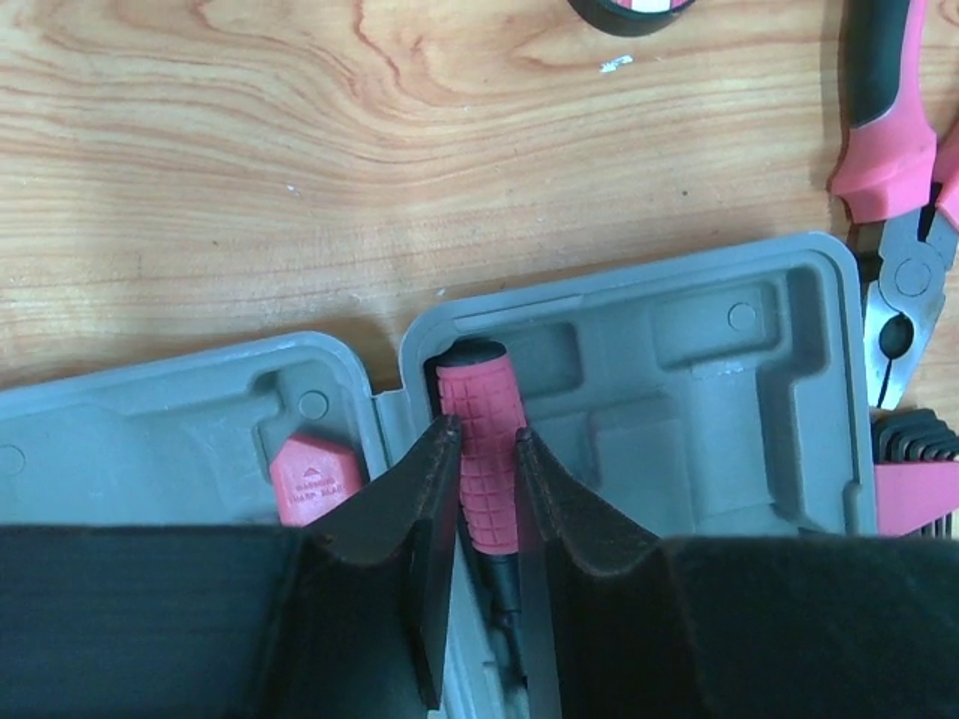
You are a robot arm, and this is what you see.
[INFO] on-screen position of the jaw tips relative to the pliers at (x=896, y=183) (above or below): below
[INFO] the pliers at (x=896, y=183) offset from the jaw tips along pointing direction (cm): 5.8
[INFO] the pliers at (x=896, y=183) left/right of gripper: right
